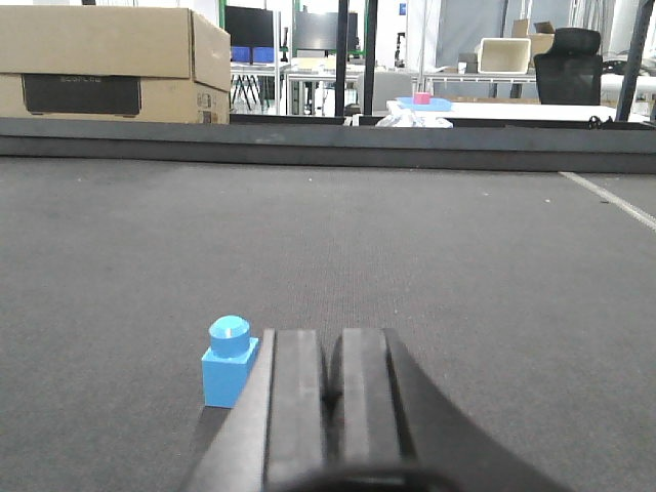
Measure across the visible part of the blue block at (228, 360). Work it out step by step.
Actual size ~ 6.2 cm
Edges: (217, 406), (239, 315)
Size in pixels = sqrt((239 - 217)**2 + (406 - 315)**2) = 94 px
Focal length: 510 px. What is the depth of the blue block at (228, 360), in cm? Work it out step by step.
Depth = focal length * actual size / size in pixels = 510 * 6.2 / 94 = 33.6 cm
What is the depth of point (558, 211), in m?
0.760
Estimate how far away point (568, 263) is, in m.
0.578
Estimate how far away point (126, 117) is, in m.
1.033
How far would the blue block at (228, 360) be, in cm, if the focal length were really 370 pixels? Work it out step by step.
Depth = focal length * actual size / size in pixels = 370 * 6.2 / 94 = 24.4 cm
